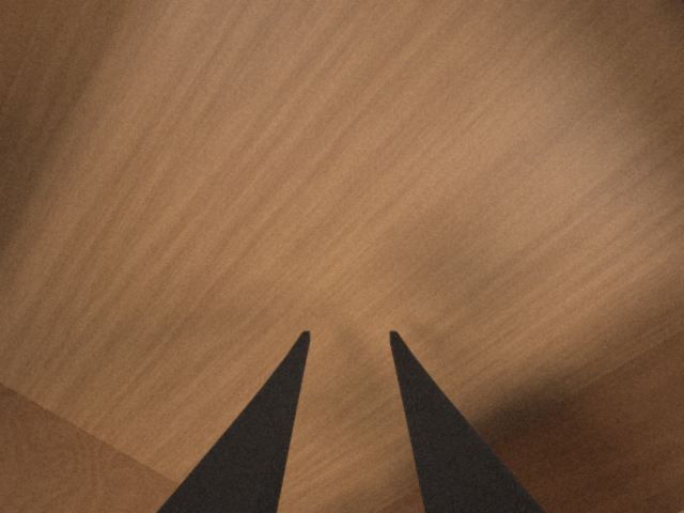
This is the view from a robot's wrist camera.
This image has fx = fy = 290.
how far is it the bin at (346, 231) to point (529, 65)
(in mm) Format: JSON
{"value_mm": 80}
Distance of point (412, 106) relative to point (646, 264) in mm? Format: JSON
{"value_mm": 111}
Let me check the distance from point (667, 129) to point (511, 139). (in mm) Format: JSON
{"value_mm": 51}
